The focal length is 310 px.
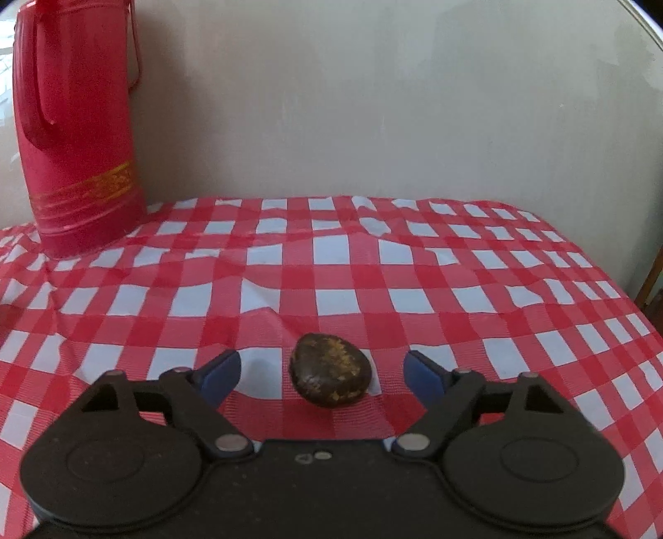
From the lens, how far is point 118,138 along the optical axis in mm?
249

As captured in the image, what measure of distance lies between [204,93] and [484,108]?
37.7cm

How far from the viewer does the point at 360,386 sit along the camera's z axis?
0.147 metres

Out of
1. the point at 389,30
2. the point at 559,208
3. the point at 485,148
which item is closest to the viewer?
the point at 389,30

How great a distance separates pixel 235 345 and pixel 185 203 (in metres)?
0.250

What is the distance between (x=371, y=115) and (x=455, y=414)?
376 millimetres

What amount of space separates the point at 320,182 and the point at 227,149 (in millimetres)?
131

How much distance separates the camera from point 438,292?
239mm

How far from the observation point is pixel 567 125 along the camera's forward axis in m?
0.349

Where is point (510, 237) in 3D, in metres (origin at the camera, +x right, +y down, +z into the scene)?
(0.233, -0.055, 0.333)

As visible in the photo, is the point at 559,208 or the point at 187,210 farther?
the point at 559,208

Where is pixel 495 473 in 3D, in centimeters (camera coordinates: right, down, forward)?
(3.2, 3.6, 4.2)

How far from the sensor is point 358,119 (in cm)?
35.3

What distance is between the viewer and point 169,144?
1.129ft

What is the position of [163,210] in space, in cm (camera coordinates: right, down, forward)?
(-20.1, -8.9, 34.3)

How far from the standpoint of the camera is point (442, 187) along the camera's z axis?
0.413m

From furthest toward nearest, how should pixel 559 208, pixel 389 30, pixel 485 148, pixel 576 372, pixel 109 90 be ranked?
pixel 559 208
pixel 485 148
pixel 389 30
pixel 109 90
pixel 576 372

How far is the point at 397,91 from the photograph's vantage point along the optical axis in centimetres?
33.2

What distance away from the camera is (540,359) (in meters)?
0.180

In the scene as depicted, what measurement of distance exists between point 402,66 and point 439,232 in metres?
0.219

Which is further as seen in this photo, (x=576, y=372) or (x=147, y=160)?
(x=147, y=160)

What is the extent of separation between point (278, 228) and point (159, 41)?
0.301 metres

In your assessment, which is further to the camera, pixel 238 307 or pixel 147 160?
pixel 147 160
